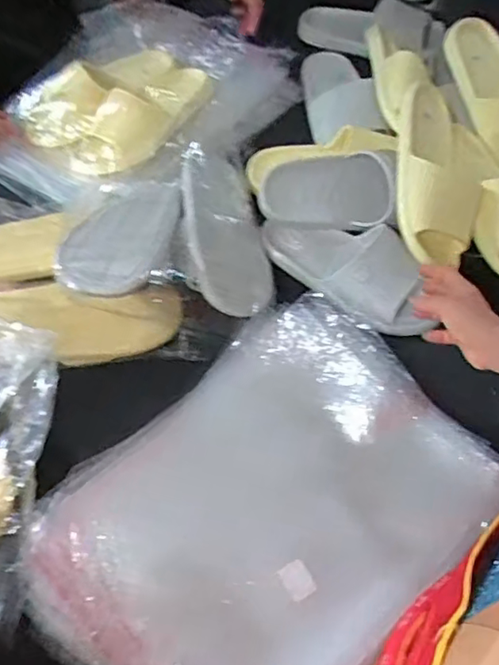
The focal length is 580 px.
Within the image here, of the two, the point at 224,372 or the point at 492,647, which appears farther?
the point at 224,372

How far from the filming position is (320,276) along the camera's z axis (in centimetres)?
75.7

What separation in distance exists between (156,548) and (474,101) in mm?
709

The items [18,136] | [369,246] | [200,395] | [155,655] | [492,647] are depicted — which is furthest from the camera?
[18,136]

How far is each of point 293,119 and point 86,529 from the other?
0.69 metres

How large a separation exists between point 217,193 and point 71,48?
0.54 metres

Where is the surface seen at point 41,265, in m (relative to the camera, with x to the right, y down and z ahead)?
(-0.251, -0.080, 0.737)

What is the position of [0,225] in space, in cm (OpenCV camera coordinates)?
(-31.1, -13.2, 77.0)

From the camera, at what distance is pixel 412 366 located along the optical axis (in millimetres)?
713

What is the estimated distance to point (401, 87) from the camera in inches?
31.02

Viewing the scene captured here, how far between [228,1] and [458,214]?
0.58m

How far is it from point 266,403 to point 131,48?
2.533 feet

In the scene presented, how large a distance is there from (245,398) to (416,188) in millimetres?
322

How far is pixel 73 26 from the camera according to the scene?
3.554ft

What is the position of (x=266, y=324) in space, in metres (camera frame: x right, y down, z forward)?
(0.021, -0.008, 0.667)

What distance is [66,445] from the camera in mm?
694

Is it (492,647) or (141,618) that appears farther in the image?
(141,618)

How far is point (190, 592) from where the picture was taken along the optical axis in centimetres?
54.0

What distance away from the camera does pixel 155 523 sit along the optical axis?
1.871 ft

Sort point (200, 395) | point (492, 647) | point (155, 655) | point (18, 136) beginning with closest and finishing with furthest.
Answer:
point (492, 647) → point (155, 655) → point (200, 395) → point (18, 136)

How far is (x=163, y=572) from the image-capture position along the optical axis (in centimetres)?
55.0

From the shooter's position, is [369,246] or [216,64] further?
[216,64]

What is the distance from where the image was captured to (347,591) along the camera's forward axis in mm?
531
